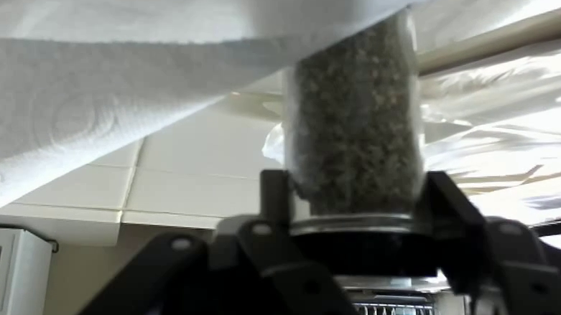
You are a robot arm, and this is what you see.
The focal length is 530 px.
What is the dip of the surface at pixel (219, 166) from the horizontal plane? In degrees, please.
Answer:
0
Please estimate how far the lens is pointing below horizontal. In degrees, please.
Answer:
18
